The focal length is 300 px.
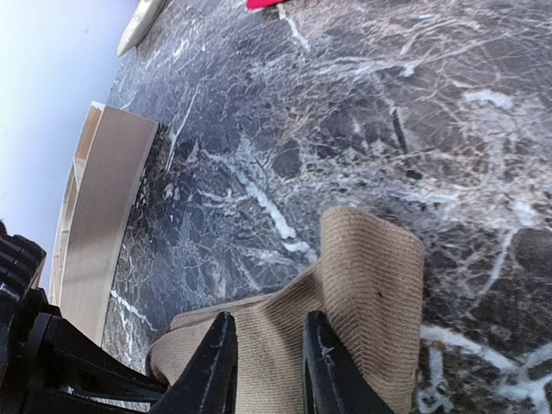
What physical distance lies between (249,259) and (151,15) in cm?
46.7

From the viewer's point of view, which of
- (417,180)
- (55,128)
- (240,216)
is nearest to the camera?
(417,180)

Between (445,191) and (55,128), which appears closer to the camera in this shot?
(445,191)

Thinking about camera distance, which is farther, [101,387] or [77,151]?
[77,151]

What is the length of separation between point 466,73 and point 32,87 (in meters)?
0.729

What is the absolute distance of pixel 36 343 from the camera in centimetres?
10.7

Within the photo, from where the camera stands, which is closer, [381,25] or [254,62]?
[381,25]

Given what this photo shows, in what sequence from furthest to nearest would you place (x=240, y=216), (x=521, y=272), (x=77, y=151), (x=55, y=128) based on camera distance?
(x=55, y=128) > (x=77, y=151) > (x=240, y=216) > (x=521, y=272)

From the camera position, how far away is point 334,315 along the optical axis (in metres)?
0.079

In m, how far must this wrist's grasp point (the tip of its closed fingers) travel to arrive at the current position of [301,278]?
0.024

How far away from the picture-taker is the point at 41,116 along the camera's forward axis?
1.634 ft

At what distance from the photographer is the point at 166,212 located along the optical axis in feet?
0.646

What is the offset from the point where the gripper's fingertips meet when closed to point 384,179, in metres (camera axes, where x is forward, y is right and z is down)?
(0.009, 0.036, -0.039)

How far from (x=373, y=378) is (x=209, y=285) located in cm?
9.6

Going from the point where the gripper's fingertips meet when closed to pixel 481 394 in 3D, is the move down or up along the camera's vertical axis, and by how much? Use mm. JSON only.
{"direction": "down", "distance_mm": 20}

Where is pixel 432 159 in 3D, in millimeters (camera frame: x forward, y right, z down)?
(78, 49, -15)

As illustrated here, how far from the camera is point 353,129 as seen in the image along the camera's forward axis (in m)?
0.101

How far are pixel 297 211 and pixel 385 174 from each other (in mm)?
37

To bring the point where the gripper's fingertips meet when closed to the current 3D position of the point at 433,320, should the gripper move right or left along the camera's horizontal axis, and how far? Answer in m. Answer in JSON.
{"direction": "right", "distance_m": 0.045}

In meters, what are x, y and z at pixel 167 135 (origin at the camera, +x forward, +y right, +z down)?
(0.225, -0.080, -0.058)

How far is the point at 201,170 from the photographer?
0.172 metres

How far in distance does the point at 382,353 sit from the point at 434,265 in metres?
0.029

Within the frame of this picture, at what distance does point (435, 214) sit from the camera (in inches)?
2.96

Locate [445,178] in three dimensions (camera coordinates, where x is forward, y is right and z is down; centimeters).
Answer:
(7.5, 5.1, -0.9)

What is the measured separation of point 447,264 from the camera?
70 mm

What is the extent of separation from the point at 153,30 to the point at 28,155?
15.72 inches

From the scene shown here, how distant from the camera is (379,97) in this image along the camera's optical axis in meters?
0.095
